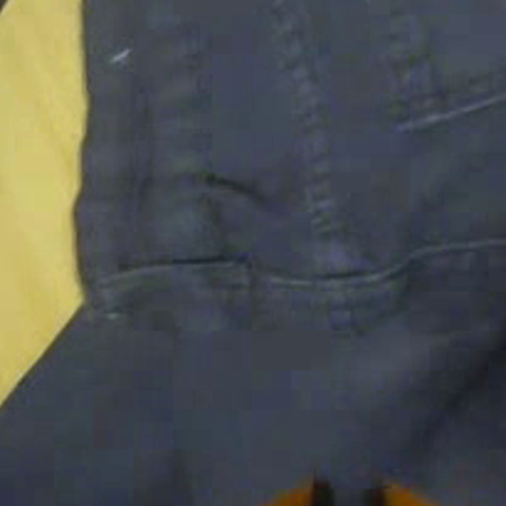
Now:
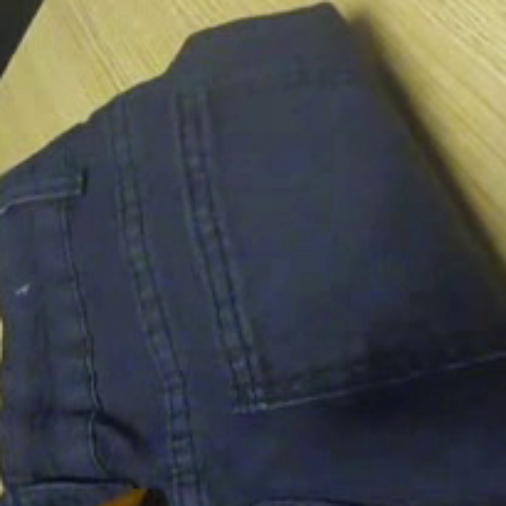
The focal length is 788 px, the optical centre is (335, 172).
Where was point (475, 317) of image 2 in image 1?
out of view
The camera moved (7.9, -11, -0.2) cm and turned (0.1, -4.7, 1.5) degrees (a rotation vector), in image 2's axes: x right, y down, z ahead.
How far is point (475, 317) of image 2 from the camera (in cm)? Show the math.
In image 1: out of view, so can't triangulate
Depth by eye ≈ 24.0 cm
